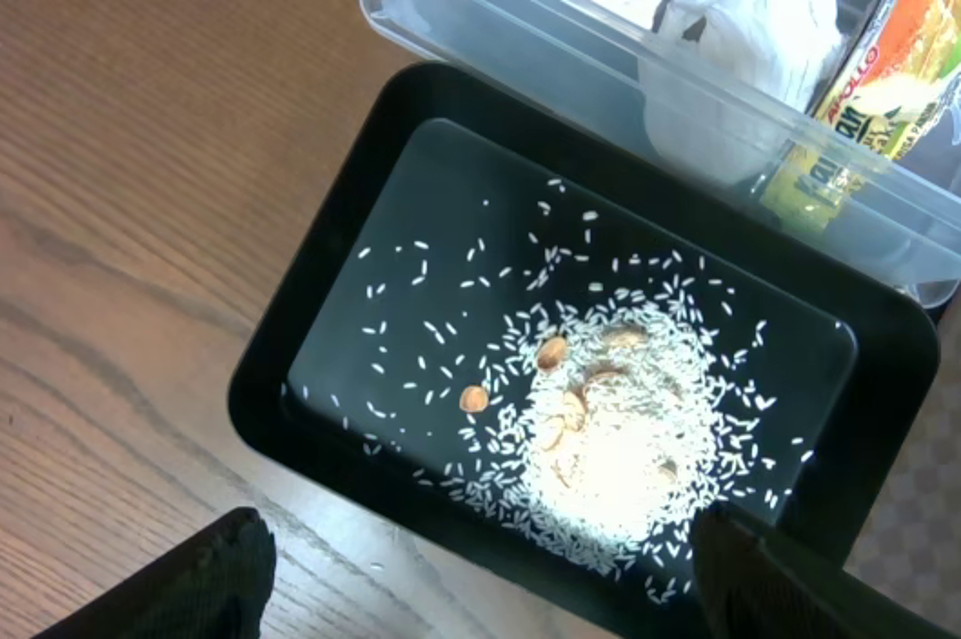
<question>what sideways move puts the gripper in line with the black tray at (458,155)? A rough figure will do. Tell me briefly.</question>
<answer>Maybe 9 mm left.</answer>
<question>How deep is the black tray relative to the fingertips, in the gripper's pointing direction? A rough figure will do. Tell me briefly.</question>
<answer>229 mm from the fingertips.</answer>
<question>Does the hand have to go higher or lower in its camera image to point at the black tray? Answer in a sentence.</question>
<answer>Go up.</answer>
